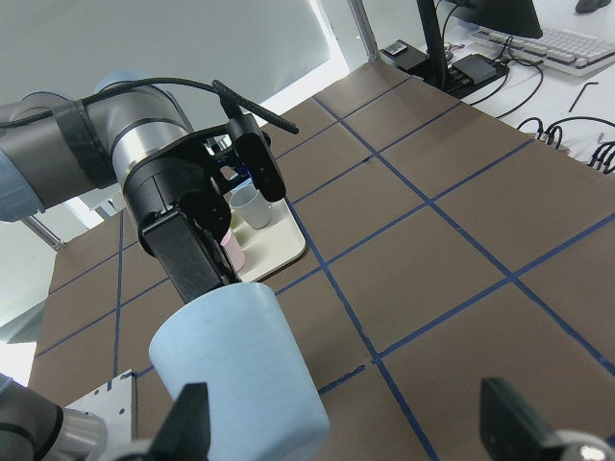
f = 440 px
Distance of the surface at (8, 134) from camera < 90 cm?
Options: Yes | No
Yes
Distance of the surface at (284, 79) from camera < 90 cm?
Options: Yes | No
No
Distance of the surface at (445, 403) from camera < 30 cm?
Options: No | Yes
No
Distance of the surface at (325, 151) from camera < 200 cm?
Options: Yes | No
Yes
